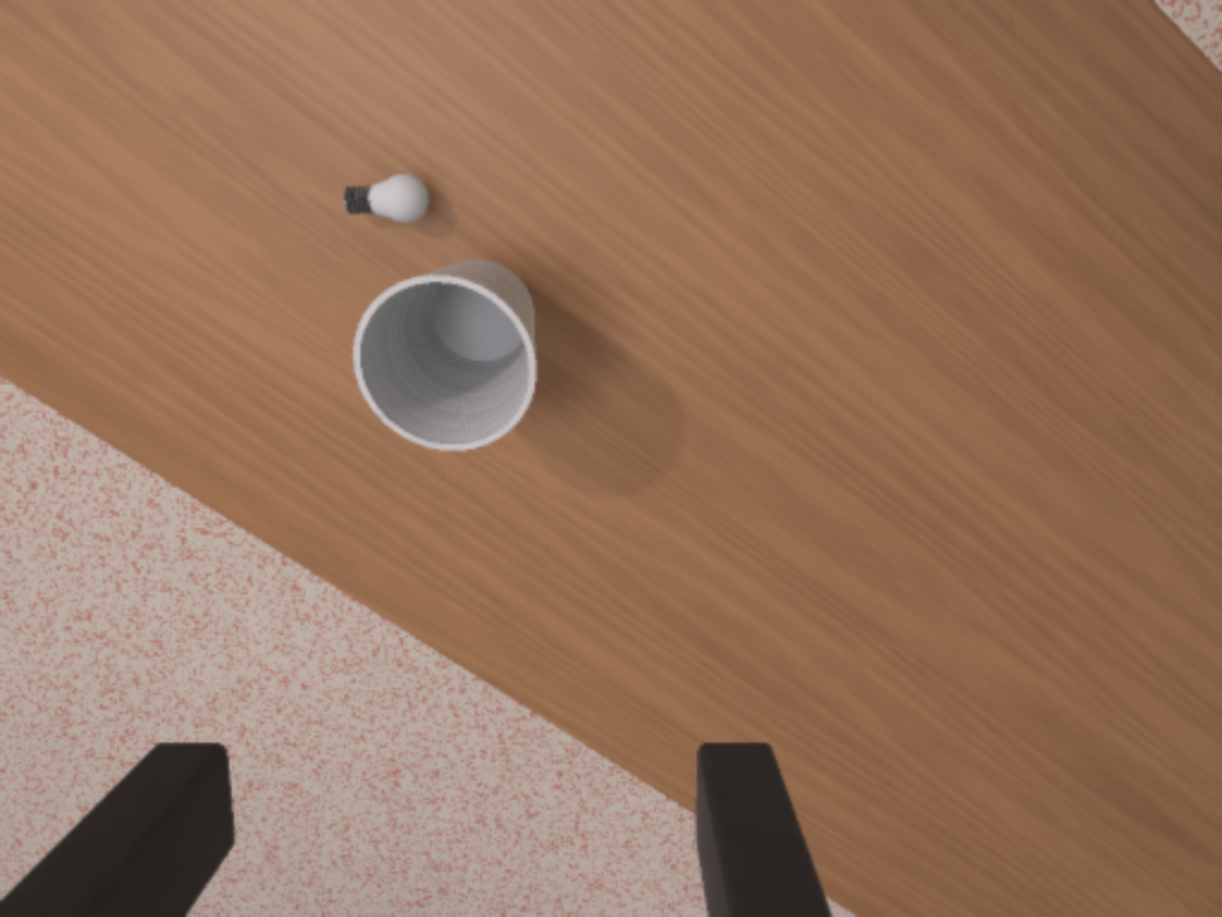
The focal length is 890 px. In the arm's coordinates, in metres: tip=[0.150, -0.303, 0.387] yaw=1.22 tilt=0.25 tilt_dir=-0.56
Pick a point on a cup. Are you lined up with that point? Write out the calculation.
Cup: pixel (449, 354)
Spot straight below the gripper: (601, 274)
Gap right in the picture ≈ -0.081 m
Gap up in the picture ≈ -0.043 m
Picture right, in the arm's axes = (cos(yaw), sin(yaw)) = (cos(1.22), sin(1.22)) = (0.344, 0.939)
Picture up, in the arm's axes = (-sin(yaw), cos(yaw)) = (-0.939, 0.344)
Move = gap right · picture right + gap up · picture up = -0.081 · (0.344, 0.939) + (-0.043) · (-0.939, 0.344) = (0.013, -0.091) m
New position = tip + move = (0.150, -0.303) + (0.013, -0.091) = (0.163, -0.394) m
Distance to move = √(0.013² + (-0.091)²) = 0.092 m
Lined up (within 0.02 m)? 0.092 ≥ 0.02, so no
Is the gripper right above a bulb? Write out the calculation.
Bulb: pixel (390, 199)
Spot straight below the gripper: (601, 274)
Gap right in the picture ≈ -0.102 m
Gap up in the picture ≈ 0.040 m
Picture right, in the arm's axes = (cos(yaw), sin(yaw)) = (cos(1.22), sin(1.22)) = (0.344, 0.939)
Picture up, in the arm's axes = (-sin(yaw), cos(yaw)) = (-0.939, 0.344)
Move = gap right · picture right + gap up · picture up = -0.102 · (0.344, 0.939) + 0.040 · (-0.939, 0.344) = (-0.073, -0.082) m
New position = tip + move = (0.150, -0.303) + (-0.073, -0.082) = (0.077, -0.385) m
Distance to move = √((-0.073)² + (-0.082)²) = 0.110 m
Lined up (within 0.02 m)? 0.110 ≥ 0.02, so no
